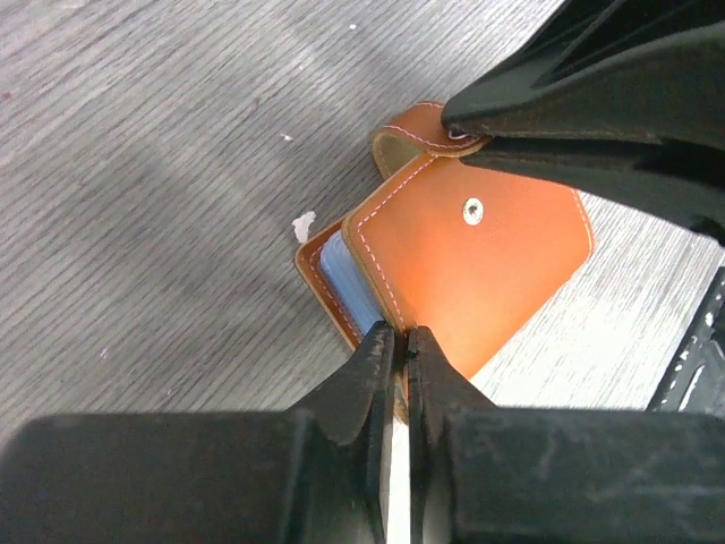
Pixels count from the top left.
please estimate depth for the bluish pocket at 341,275
I need it in m.
0.147
How far is the spot at pixel 32,198 from me, looking through this camera in m?
0.121
the depth at the spot at pixel 203,137 in m?
0.138
Give the depth of the spot at pixel 22,194 relative to the camera. I need it in m.
0.120
Can you estimate how far the bluish pocket at 341,275 is from the spot at pixel 22,122 in m?
0.086
Length of the straight line joining the spot at pixel 32,198 and the spot at pixel 203,137 in m?
0.043
